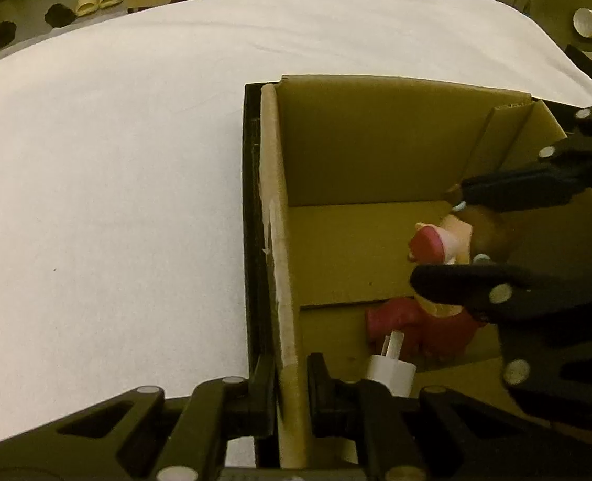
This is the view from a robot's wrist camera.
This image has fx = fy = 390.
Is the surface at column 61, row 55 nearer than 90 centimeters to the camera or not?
Yes
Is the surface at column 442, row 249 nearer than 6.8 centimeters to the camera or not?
No
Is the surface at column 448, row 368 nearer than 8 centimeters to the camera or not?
No
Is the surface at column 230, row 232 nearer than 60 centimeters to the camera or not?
Yes
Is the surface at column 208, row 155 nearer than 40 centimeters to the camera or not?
Yes
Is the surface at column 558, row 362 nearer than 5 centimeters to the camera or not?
No
